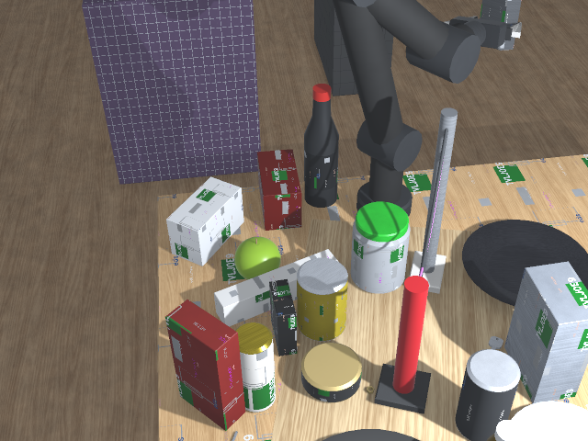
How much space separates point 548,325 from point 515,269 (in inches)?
10.97

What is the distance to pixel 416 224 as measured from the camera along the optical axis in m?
1.33

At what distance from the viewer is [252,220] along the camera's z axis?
134.9 centimetres

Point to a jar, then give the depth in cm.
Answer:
(379,247), 113.8 cm

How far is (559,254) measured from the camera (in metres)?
1.26

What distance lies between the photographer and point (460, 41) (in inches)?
42.19

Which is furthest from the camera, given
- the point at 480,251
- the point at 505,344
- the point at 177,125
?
the point at 177,125

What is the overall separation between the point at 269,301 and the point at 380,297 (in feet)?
0.58

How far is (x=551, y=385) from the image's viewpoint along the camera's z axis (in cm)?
102.7

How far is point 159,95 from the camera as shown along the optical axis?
2.44m

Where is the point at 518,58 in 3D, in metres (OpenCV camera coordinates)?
(0.964, -0.696, 3.264)

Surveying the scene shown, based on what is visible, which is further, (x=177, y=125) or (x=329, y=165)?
(x=177, y=125)

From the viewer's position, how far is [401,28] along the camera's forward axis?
1.04m

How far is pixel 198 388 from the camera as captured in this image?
3.307 feet

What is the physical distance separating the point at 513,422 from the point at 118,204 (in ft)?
6.26

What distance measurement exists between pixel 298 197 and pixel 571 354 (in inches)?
20.05

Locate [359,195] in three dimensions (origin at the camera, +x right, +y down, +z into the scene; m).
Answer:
(0.116, -0.045, 1.343)

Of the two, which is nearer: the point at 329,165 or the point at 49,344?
the point at 329,165
